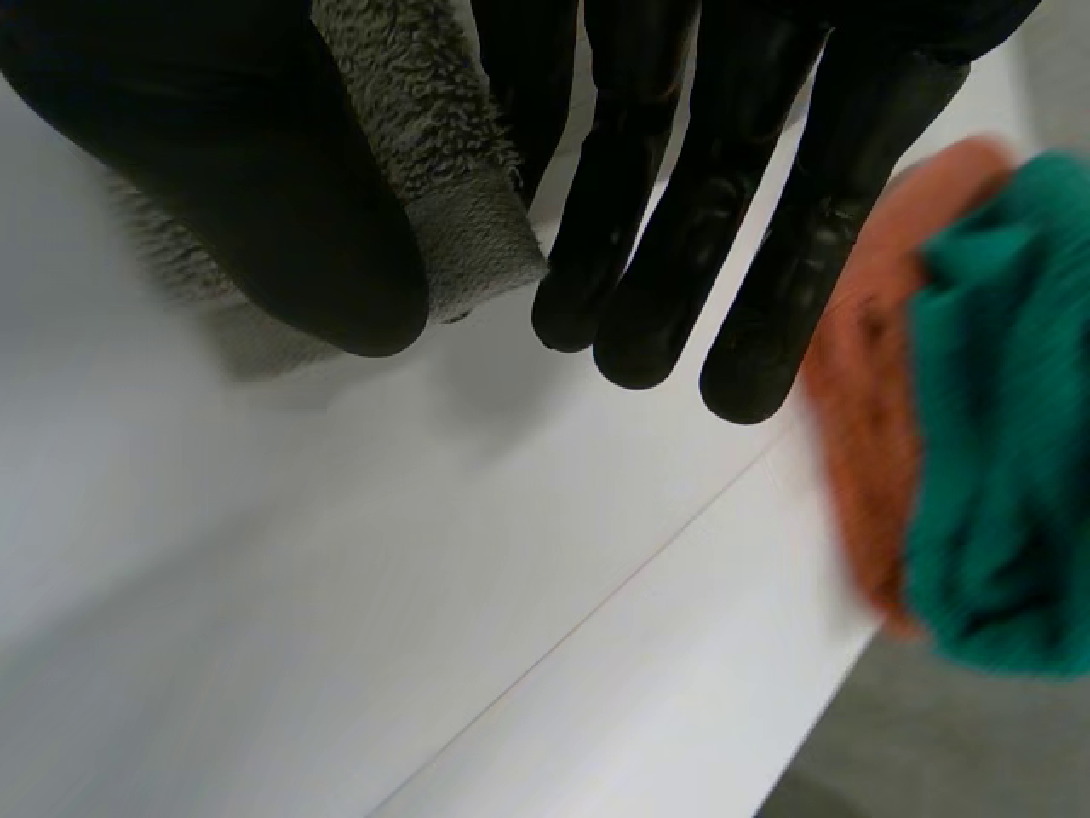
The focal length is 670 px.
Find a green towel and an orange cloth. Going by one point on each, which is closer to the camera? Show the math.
Green towel: at (1000, 319), depth ≈ 22.1 cm
Orange cloth: at (857, 367), depth ≈ 26.8 cm
Comparison: 22.1 < 26.8
Closer: green towel
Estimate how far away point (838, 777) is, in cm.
111.0
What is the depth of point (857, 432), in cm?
28.4
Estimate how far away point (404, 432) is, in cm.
18.9
